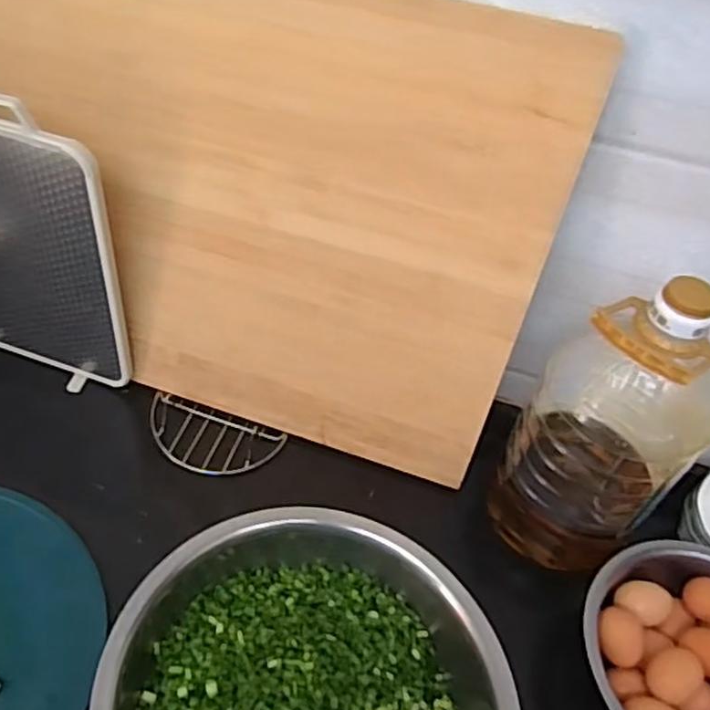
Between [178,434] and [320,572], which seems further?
[178,434]

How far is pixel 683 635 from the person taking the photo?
2.387 ft

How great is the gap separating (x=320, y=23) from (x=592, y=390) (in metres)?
0.403

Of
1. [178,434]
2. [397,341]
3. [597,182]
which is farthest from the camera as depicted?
[178,434]

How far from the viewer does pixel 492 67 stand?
22.94 inches

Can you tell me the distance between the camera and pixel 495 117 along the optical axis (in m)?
0.604

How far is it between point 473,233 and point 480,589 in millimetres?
413

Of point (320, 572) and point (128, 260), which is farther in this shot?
point (128, 260)

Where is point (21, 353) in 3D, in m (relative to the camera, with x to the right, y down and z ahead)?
(-0.457, -0.003, 0.916)

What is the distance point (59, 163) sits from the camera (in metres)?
0.648

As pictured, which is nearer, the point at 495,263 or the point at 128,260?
the point at 495,263

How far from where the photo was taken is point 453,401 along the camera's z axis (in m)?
0.784

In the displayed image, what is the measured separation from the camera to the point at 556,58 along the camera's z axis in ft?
1.867

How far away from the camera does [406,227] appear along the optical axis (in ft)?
2.255

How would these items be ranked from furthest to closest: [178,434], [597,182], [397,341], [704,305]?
[178,434]
[397,341]
[597,182]
[704,305]

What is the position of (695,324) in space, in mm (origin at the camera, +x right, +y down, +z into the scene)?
(270, -26, 590)

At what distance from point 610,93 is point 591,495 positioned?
14.87 inches

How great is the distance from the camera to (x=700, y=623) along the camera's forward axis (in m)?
0.749

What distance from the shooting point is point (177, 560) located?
2.103 feet

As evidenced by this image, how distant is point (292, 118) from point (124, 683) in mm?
529

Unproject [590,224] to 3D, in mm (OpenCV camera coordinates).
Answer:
(222, -126, 692)

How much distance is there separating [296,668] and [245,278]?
1.276 feet

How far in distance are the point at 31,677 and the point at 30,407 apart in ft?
1.099
